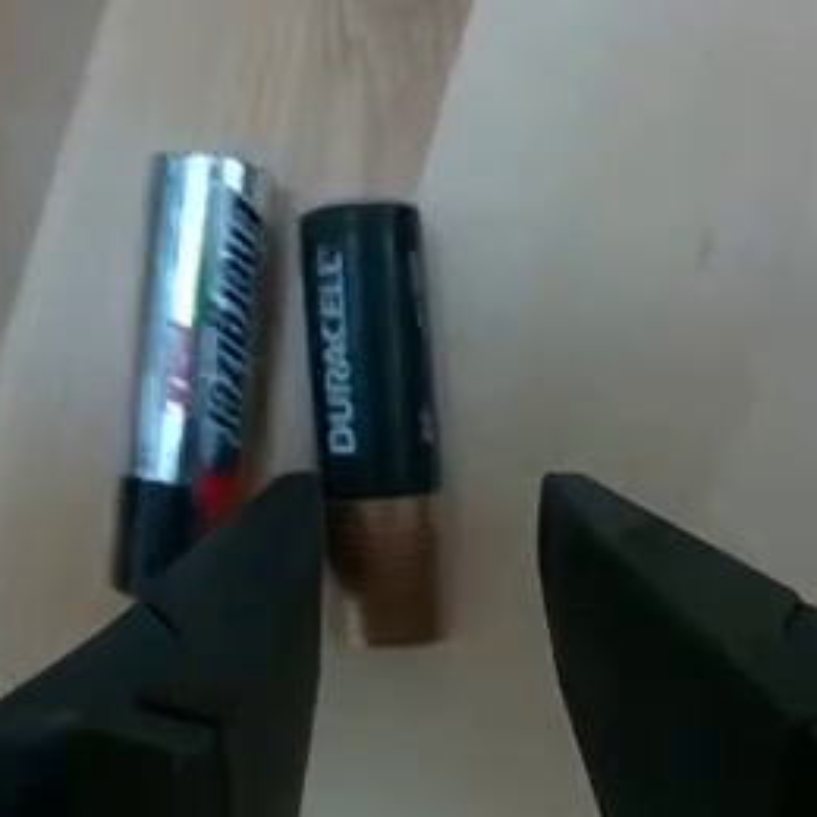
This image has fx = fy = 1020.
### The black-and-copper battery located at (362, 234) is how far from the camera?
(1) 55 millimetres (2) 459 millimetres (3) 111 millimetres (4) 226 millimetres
(3) 111 millimetres

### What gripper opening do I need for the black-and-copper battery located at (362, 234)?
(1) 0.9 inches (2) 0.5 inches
(2) 0.5 inches

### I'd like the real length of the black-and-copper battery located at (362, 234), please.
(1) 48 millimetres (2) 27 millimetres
(1) 48 millimetres

